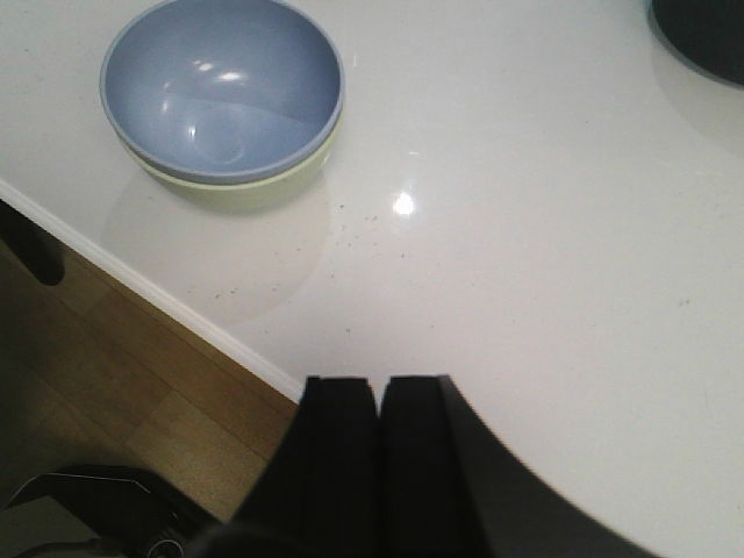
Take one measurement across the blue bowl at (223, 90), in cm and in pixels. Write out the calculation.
Real size ≈ 13.0 cm
Opposite edges: (101, 92), (342, 92)
Size in pixels = 342 - 101 = 241 px
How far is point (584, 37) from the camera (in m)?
0.455
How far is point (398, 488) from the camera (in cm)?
8.2
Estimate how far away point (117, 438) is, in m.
1.041
